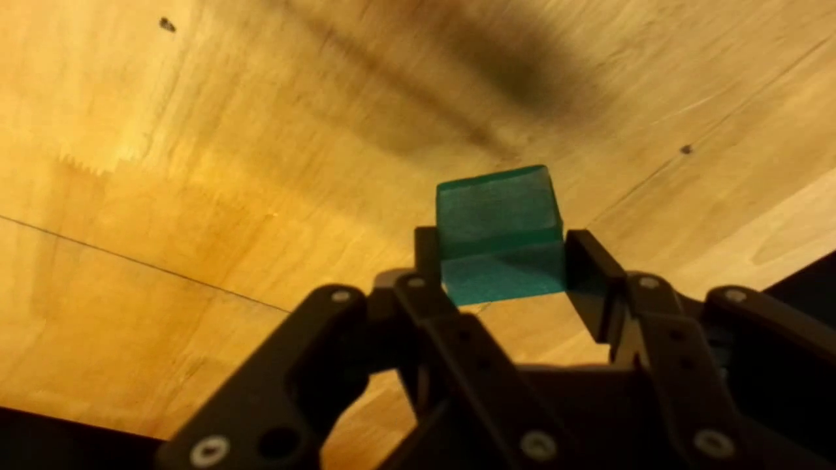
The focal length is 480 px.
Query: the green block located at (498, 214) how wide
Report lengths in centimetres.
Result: 3.9
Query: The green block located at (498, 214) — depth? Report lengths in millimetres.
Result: 157
